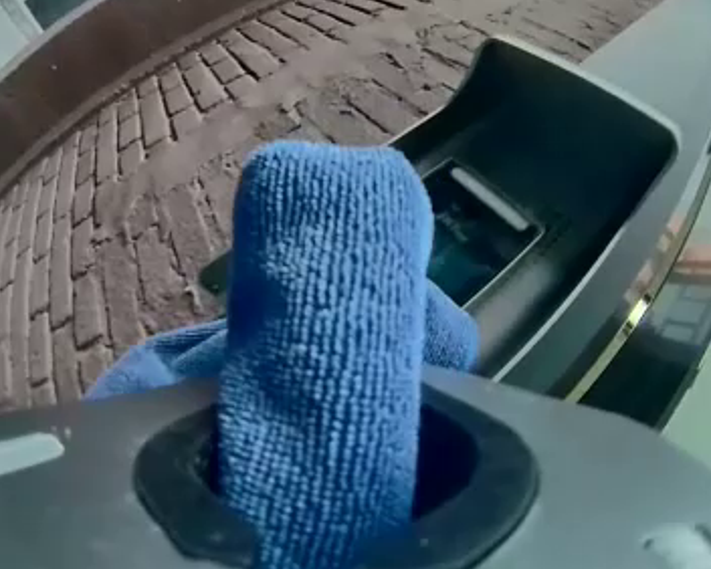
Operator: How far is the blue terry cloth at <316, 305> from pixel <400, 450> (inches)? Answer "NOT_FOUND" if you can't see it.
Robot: 1.3 inches.
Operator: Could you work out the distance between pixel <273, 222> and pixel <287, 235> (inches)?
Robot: 0.2 inches.
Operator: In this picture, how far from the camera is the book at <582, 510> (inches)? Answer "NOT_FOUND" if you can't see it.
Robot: NOT_FOUND
